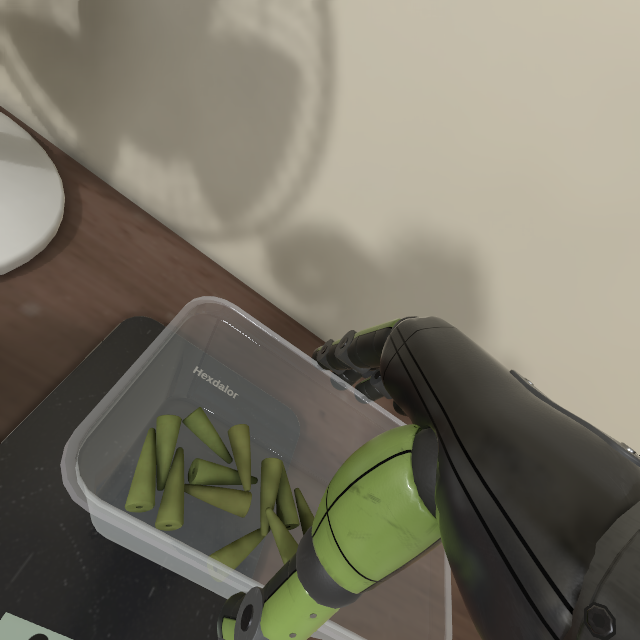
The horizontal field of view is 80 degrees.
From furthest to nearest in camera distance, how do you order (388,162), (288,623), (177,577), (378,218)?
1. (378,218)
2. (388,162)
3. (177,577)
4. (288,623)

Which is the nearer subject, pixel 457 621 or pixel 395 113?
pixel 395 113

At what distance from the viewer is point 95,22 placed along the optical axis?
11.31 inches

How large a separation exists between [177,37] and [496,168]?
0.25 metres

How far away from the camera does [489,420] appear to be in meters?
0.08

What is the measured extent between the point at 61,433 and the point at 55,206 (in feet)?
0.62

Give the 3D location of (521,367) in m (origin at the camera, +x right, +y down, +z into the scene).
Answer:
(0.208, 0.049, 0.395)

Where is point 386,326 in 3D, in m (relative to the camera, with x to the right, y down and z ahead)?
(0.027, 0.003, 0.153)

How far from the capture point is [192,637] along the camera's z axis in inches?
8.40

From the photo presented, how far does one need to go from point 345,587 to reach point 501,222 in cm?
29.0

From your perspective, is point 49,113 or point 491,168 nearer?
point 491,168

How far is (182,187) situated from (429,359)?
32.5 cm

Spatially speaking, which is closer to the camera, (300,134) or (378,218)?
(300,134)

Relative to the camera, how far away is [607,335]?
1.140 ft

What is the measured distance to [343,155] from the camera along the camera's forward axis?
30.4 cm

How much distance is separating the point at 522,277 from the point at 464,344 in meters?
0.26

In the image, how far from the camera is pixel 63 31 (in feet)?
0.97

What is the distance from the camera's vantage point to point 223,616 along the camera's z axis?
135 millimetres

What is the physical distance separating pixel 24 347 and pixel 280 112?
24.8 cm

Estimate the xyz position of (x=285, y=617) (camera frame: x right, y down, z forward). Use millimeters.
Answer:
(-10, 86, 110)

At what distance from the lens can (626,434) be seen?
0.42m

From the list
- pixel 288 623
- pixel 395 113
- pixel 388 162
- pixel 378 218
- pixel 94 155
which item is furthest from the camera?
pixel 94 155

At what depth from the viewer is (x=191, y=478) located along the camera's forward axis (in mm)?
211
